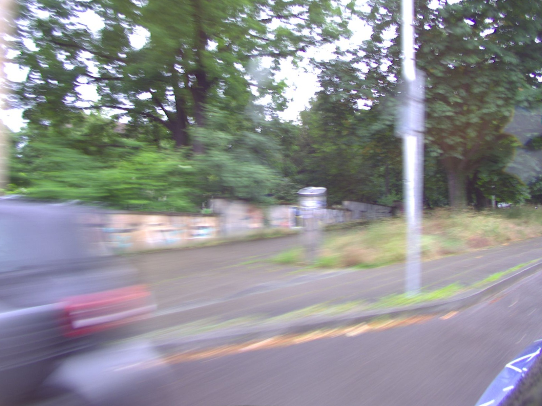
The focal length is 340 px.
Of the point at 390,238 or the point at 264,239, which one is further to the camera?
the point at 264,239

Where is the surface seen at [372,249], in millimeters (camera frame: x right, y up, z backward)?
(2356, -1055, -8059)

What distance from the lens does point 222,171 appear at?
1151 cm

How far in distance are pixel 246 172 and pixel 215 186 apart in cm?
192

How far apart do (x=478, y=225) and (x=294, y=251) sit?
6539 millimetres

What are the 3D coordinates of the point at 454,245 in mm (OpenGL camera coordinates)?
(4899, -1104, -9412)

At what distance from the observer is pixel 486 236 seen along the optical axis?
438 inches

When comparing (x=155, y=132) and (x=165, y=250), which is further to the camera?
(x=155, y=132)

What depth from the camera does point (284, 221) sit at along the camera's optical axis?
50.5ft

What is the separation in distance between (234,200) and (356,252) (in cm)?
595

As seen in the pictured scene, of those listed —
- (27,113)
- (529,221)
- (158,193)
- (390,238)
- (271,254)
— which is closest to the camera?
(390,238)

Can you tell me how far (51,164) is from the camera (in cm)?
943

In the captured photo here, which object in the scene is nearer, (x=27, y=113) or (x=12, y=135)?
(x=27, y=113)

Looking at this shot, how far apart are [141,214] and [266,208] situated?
19.6ft

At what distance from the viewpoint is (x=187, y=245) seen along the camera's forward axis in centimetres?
1043

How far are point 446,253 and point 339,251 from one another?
290 centimetres

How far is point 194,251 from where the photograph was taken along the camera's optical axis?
9680mm

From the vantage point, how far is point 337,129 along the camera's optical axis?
22.4 metres

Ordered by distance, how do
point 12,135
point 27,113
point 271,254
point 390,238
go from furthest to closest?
point 12,135, point 27,113, point 271,254, point 390,238

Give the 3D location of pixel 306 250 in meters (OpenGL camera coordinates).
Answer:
(0.83, -1.10, -8.11)

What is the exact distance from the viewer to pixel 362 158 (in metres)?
31.0

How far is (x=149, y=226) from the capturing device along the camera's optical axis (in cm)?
928

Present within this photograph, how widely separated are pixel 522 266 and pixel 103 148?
79.7ft
